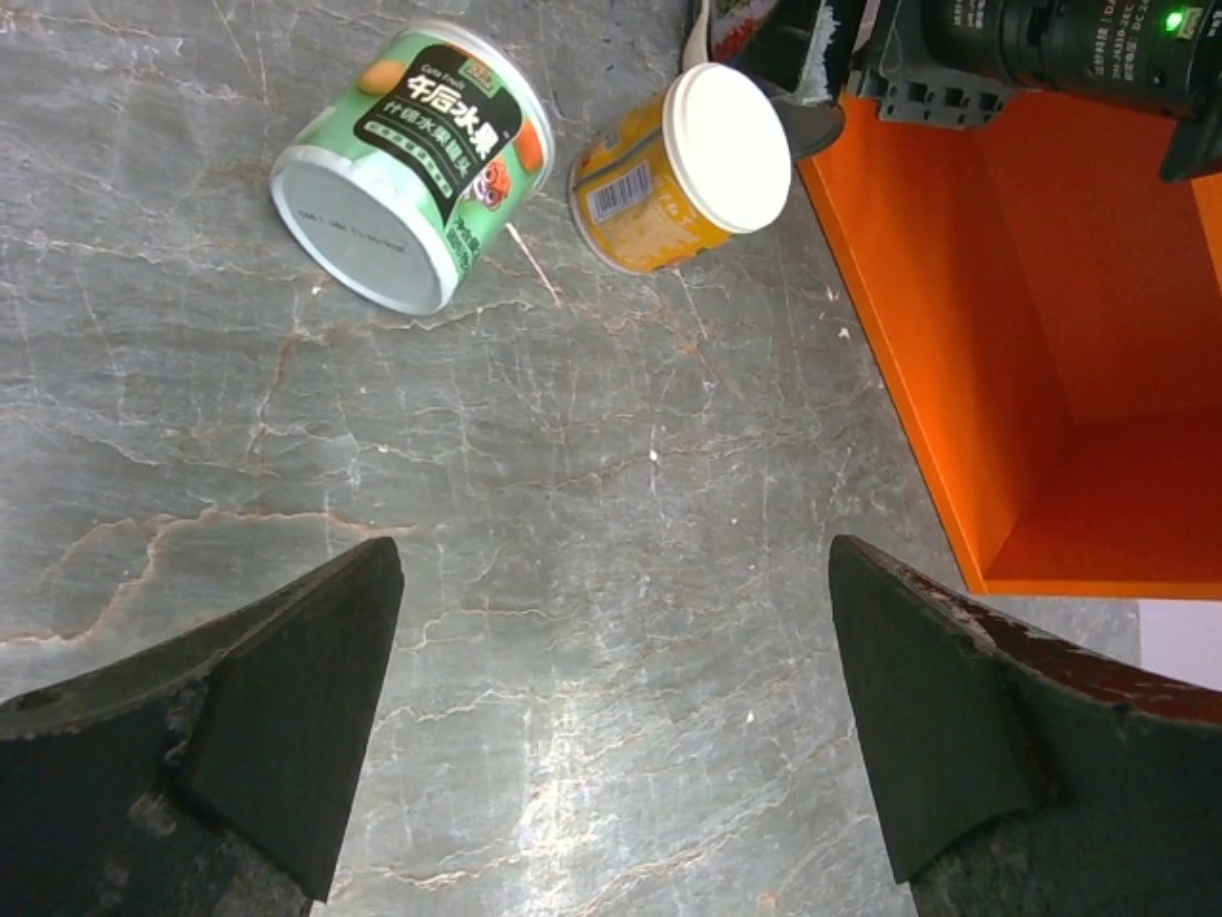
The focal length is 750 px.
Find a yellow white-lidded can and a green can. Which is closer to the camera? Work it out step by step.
Yellow white-lidded can: pixel (694, 170), depth: about 28.0 cm
Green can: pixel (396, 186), depth: about 21.0 cm
Comparison: 21.0 < 28.0
Closer to the camera: green can
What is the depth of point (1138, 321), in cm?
56.3
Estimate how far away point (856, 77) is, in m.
0.29
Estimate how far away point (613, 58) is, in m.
0.36
